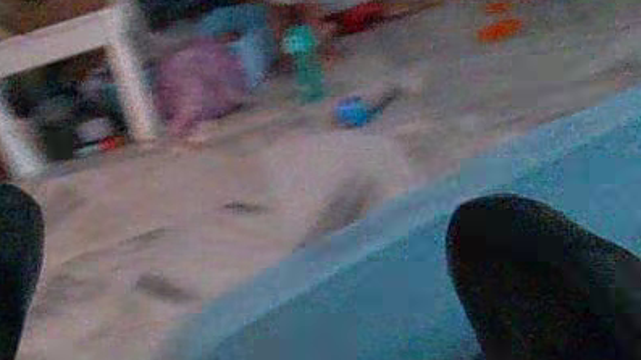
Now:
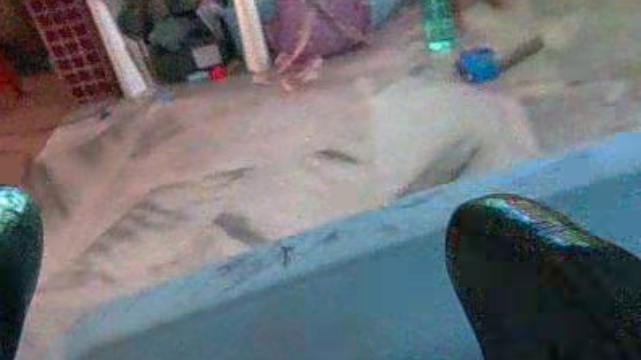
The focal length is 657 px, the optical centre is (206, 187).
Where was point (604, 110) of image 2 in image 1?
[466, 139]
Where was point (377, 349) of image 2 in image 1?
[434, 314]
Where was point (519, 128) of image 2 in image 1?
[400, 163]
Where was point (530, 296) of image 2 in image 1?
on the gripper
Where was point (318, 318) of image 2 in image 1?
[384, 294]
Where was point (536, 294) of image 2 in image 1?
on the gripper
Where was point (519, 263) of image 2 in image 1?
on the gripper
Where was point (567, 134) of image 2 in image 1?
[441, 163]
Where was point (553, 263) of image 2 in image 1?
on the gripper
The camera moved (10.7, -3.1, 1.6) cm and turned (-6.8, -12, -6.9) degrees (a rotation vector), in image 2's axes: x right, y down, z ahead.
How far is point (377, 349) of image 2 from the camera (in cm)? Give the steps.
Match in image 1: (434, 314)
Lens distortion: small
Corrected for the turn = (434, 314) rotated by (6.8, 12, 6.9) degrees = (582, 280)
Disparity in x = 582 - 377 = 205 px
Pixels from centre = 582 - 206 = 376 px
Depth = (focal length * move right - pixels from centre * move ahead) / disparity = (657 * 10.7 - 376 * 1.6) / 205 = (7029.9 - 601.6) / 205 = 6428.3 / 205 = 31.4 cm
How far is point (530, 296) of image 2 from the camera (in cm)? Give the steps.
Match in image 1: it moves with the camera, so can't triangulate
Depth by eye: about 7.9 cm
